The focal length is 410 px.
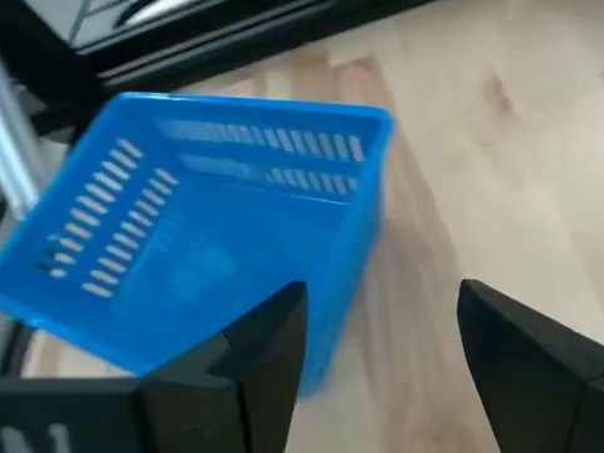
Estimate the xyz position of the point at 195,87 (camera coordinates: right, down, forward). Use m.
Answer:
(-0.084, -0.112, 0.334)

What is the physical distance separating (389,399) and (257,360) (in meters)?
0.123

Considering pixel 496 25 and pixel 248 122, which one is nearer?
pixel 248 122

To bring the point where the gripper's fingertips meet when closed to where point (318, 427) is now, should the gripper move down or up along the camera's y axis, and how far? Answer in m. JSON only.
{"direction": "down", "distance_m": 0.068}

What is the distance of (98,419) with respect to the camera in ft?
0.120

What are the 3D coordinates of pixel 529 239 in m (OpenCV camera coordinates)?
(0.108, 0.006, 0.181)

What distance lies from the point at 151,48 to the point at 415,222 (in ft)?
0.892

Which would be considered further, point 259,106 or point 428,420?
point 259,106

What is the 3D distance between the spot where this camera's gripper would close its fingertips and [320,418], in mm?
96

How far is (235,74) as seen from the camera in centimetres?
33.4

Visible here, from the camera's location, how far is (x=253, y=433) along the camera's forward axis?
0.216 ft

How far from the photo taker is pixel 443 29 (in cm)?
27.9

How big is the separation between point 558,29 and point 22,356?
375 millimetres

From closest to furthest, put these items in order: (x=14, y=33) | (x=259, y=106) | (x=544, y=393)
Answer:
1. (x=544, y=393)
2. (x=259, y=106)
3. (x=14, y=33)

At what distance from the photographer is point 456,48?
26.5cm

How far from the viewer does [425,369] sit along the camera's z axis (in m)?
0.169

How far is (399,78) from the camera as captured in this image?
0.881 feet

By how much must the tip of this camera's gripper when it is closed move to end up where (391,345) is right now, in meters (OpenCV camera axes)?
(0.020, 0.035, 0.072)

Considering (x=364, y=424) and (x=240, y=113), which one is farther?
(x=240, y=113)

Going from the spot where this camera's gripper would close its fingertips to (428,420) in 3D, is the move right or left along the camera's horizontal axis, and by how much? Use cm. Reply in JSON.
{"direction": "right", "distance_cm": 3.0}

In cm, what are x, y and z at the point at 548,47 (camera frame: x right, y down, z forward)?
(15.4, -11.2, 23.7)

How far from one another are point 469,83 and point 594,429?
236 mm

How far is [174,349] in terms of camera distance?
20.8 cm

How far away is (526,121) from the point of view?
0.706ft

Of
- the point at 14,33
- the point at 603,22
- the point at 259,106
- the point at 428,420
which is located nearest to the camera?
the point at 428,420

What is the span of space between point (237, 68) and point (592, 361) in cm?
32.4

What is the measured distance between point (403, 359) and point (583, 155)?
0.455 feet
